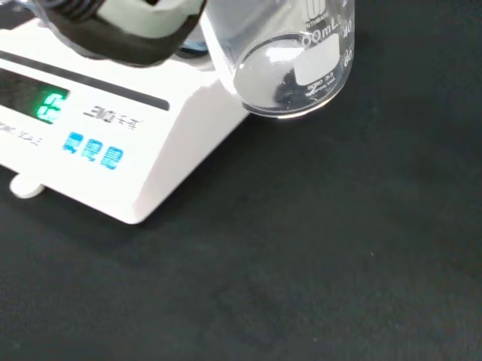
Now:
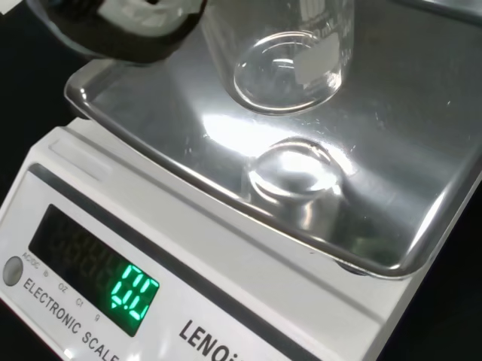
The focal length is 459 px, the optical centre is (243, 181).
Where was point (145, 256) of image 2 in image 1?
[61, 78]
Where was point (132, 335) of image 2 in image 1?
[50, 123]
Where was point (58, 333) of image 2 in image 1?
out of view
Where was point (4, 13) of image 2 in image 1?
out of view
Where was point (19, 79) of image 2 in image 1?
out of view
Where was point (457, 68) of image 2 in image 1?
out of view
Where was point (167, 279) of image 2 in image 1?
[75, 86]
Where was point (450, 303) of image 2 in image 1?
[267, 125]
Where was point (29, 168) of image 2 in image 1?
out of view
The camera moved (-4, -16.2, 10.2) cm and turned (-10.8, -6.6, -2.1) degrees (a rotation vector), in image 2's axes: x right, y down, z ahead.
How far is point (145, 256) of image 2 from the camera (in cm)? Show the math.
Same point in image 1: (61, 78)
Lens distortion: small
Without the rotation = (61, 78) rotated by (10.8, 6.6, 2.1) degrees = (116, -18)
Shift in y = -18 - 256 = -274 px
Pixels from centre = -18 - 181 = -199 px
Depth = (focal length · move down - pixels from centre · move ahead) / shift = (459 · (-16.2) - (-199) · 10.2) / (-274) = (-7435.8 - (-2029.8)) / (-274) = -5406 / (-274) = 19.7 cm
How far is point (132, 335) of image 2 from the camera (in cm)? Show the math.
Same point in image 1: (50, 123)
Lens distortion: small
Without the rotation = (50, 123) rotated by (10.8, 6.6, 2.1) degrees = (107, 30)
Shift in y = 30 - 335 = -305 px
Pixels from centre = 30 - 181 = -151 px
Depth = (focal length · move down - pixels from centre · move ahead) / shift = (459 · (-16.2) - (-151) · 10.2) / (-305) = (-7435.8 - (-1540.2)) / (-305) = -5895.6 / (-305) = 19.3 cm
